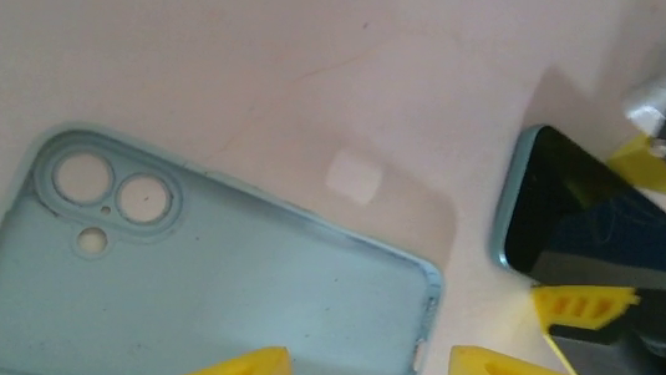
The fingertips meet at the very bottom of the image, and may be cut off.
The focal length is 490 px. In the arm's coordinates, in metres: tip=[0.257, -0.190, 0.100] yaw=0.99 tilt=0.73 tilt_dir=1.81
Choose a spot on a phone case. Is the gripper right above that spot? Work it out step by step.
Phone case: at (213, 289)
Going straight down, the gripper lands at: (242, 307)
Gap right in the image ~ -0.009 m
Gap up in the image ~ 0.007 m
Image right, in the arm's axes = (cos(yaw), sin(yaw)) = (cos(0.99), sin(0.99)) = (0.549, 0.836)
Image up, in the arm's axes = (-sin(yaw), cos(yaw)) = (-0.836, 0.549)
Move = gap right * image right + gap up * image up = -0.009 * (0.549, 0.836) + 0.007 * (-0.836, 0.549) = (-0.011, -0.004) m
New position = tip + move = (0.257, -0.190) + (-0.011, -0.004) = (0.246, -0.194) m
Length of the move = sqrt((-0.011)**2 + (-0.004)**2) = 0.012 m
Lined up (within 0.02 m)? 0.012 < 0.02, so yes
